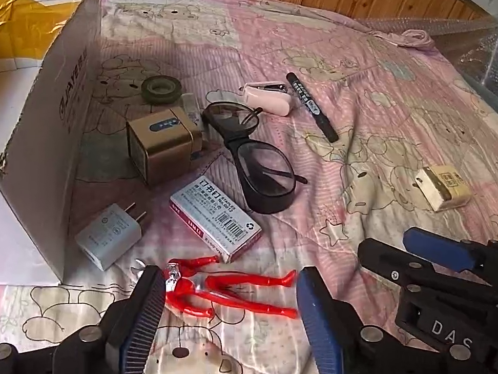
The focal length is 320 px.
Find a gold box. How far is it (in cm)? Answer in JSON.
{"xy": [164, 146], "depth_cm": 24.4}
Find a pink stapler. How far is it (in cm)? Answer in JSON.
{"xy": [269, 95], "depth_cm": 35.5}
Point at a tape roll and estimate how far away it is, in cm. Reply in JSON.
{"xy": [161, 89], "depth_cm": 35.4}
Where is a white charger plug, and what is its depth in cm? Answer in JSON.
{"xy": [109, 236], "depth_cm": 21.3}
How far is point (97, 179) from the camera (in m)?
0.263
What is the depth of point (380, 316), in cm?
22.9
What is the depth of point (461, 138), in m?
0.454
